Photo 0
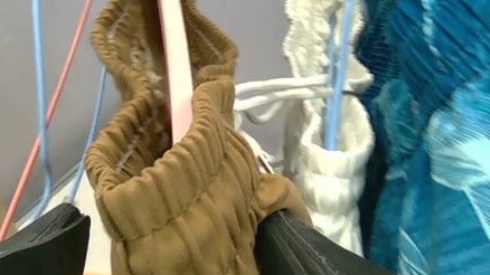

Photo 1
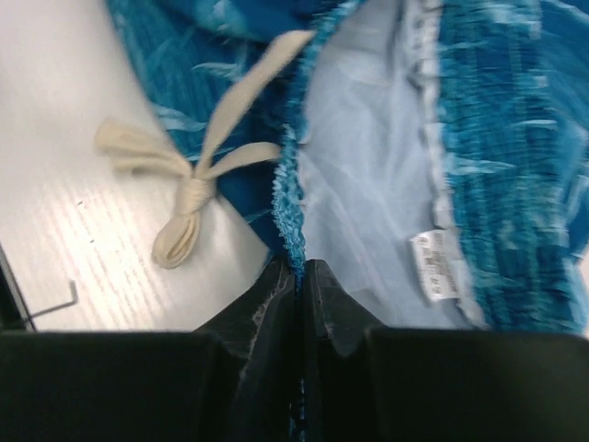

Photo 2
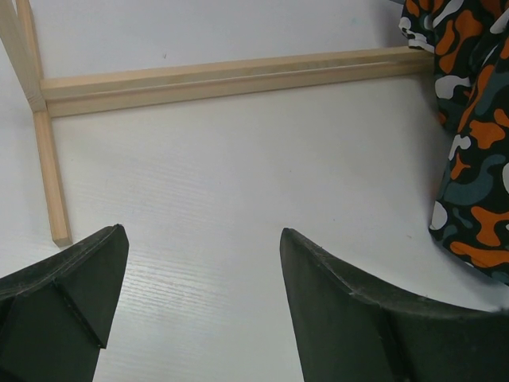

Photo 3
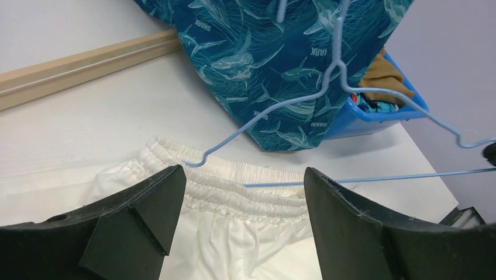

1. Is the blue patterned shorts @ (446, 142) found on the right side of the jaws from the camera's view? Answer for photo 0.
Yes.
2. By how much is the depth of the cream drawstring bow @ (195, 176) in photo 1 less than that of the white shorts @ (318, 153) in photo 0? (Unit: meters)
0.044
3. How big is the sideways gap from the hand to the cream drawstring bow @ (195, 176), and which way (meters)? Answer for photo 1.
left 0.047
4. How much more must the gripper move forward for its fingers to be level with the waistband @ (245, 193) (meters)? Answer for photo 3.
0.070
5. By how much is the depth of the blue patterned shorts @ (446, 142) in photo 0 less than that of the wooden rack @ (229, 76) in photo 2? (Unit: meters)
0.184
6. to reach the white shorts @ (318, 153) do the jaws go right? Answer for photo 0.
Yes.
